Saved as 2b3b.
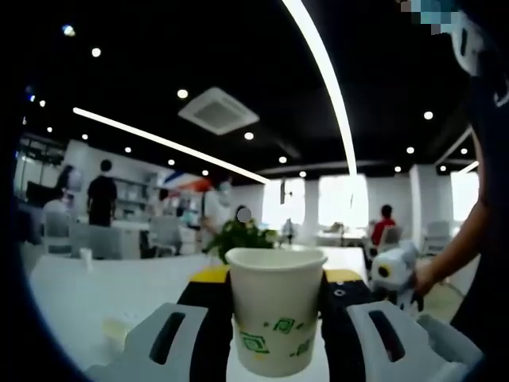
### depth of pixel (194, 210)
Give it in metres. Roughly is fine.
4.6

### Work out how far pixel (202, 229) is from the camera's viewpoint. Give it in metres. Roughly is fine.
1.5

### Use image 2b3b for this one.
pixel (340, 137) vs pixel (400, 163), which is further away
pixel (400, 163)

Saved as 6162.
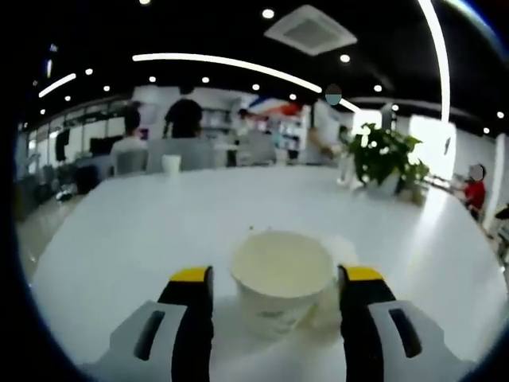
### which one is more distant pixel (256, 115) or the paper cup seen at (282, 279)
pixel (256, 115)

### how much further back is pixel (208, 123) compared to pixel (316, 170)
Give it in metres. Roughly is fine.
3.2

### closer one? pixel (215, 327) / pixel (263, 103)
pixel (215, 327)

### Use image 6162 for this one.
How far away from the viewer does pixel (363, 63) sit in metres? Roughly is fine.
2.3

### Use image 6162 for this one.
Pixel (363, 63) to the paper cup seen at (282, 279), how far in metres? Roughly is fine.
4.0

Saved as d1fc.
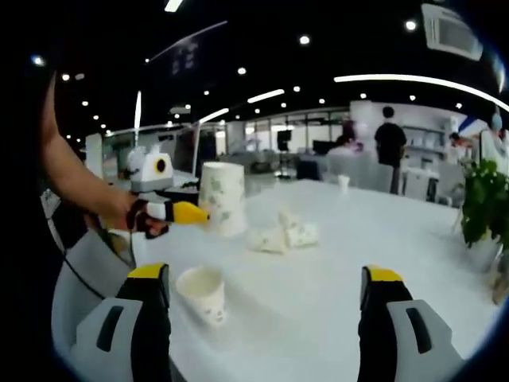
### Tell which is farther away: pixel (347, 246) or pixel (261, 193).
pixel (261, 193)

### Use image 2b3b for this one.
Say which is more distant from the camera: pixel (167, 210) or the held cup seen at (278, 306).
pixel (167, 210)

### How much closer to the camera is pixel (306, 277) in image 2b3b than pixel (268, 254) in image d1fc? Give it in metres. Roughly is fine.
0.3

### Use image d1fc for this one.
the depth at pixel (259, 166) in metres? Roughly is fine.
5.4

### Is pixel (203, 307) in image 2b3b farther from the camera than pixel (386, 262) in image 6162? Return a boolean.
False

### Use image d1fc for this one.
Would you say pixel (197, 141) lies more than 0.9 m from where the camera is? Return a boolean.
False

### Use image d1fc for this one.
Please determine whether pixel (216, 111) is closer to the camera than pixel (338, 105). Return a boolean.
False

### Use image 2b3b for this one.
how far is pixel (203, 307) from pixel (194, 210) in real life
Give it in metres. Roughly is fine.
5.1

